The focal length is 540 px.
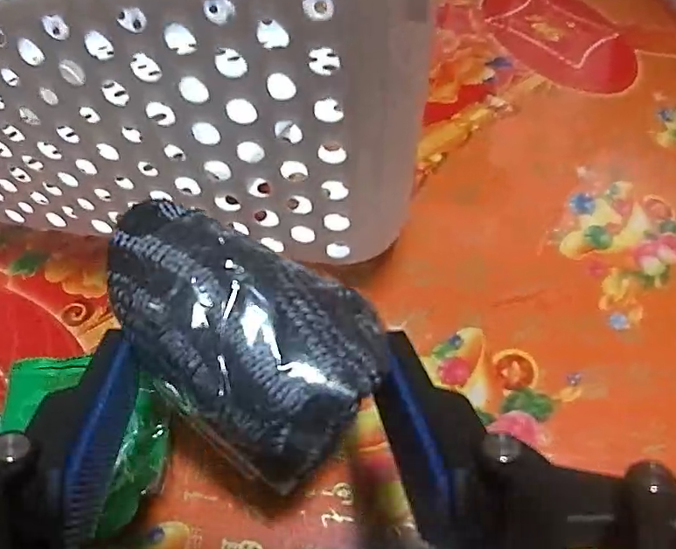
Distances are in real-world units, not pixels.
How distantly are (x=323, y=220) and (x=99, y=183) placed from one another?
0.08 metres

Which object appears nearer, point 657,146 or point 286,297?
point 286,297

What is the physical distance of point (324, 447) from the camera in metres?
0.11

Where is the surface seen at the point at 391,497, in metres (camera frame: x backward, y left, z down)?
(-0.155, -0.018, 0.069)

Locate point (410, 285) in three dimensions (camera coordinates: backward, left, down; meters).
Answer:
(-0.204, -0.028, 0.004)

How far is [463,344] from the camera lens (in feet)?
0.61

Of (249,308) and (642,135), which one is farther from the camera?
(642,135)

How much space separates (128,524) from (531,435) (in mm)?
130

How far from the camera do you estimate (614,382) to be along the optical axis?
17.4cm

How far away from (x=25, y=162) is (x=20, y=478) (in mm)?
137

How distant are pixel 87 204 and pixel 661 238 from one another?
0.801 feet

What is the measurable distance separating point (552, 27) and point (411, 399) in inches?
13.42

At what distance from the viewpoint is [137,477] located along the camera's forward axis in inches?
5.33

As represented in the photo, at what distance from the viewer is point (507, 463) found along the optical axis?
0.251ft

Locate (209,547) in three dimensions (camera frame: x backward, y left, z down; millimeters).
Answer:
(-144, 35, 84)

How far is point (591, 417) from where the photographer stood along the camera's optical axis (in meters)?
0.17

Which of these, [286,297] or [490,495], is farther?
[286,297]

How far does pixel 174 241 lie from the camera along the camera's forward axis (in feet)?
0.37

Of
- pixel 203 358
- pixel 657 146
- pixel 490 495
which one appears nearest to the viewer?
pixel 490 495

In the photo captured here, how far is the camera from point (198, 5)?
10.8 cm

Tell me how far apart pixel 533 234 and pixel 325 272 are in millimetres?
90

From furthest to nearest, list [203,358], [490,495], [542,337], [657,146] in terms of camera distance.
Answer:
[657,146], [542,337], [203,358], [490,495]

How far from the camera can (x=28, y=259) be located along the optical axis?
214 mm
